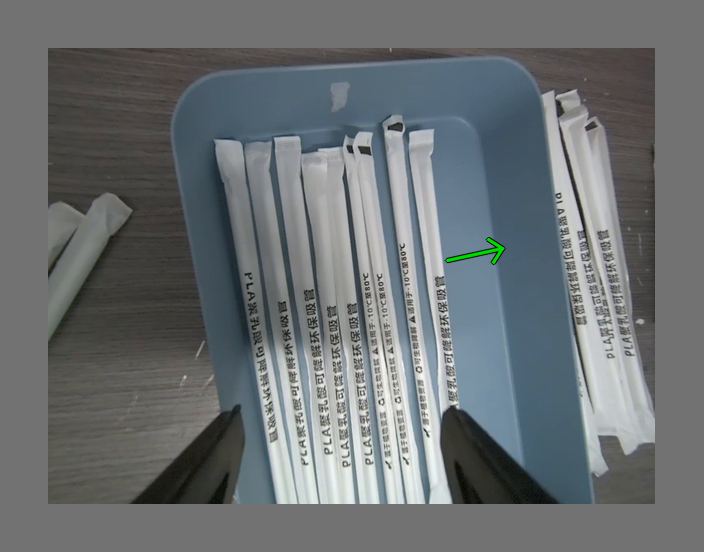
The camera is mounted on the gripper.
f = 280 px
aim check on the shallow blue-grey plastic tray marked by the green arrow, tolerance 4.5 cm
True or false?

False.

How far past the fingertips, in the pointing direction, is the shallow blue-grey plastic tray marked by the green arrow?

10.5 cm.

